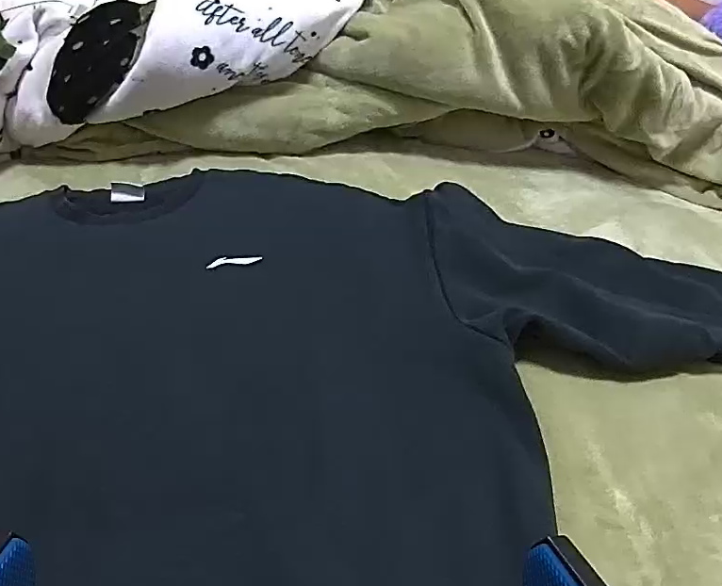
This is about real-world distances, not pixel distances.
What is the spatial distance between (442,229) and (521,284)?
0.280 feet

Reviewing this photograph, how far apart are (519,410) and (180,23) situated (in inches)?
20.47

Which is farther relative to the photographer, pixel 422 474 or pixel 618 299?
pixel 618 299

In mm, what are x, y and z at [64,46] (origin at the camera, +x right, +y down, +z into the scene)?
(-342, -312, 594)

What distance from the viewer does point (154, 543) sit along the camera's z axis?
0.268 m

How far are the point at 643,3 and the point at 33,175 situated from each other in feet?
2.740

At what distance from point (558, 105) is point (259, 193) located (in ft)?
1.239

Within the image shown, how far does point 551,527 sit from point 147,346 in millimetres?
293

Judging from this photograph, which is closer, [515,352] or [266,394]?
[266,394]

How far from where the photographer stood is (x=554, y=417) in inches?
14.83

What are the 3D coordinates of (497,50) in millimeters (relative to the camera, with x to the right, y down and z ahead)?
(164, -284, 625)

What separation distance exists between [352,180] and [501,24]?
0.260 metres

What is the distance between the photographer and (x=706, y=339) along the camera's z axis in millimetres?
420

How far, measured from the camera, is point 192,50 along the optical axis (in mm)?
581

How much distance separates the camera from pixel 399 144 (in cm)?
72.0

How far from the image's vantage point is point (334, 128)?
26.04 inches

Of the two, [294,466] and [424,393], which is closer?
[294,466]

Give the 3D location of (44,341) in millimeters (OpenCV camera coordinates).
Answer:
(-234, 31, 386)

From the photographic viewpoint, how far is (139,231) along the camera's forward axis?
1.707 ft

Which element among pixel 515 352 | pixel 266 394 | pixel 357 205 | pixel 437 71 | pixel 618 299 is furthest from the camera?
pixel 437 71

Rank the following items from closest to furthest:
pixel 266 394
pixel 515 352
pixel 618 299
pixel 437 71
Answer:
pixel 266 394 → pixel 515 352 → pixel 618 299 → pixel 437 71

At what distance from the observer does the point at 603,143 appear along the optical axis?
729 mm

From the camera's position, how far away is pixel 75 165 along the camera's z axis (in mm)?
653
